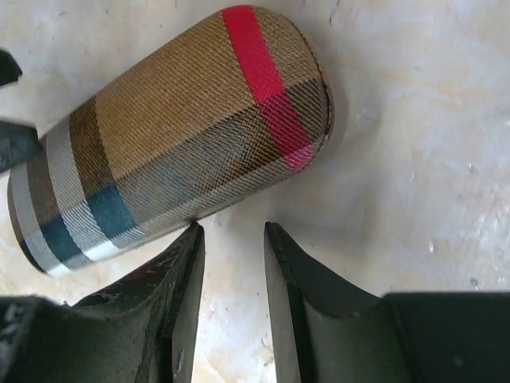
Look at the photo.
Operator: More than 0.03 m wide: is that true of the brown plaid case?
Robot: Yep.
Operator: What depth would a depth sensor at the camera report for the brown plaid case?
Robot: ~0.112 m.
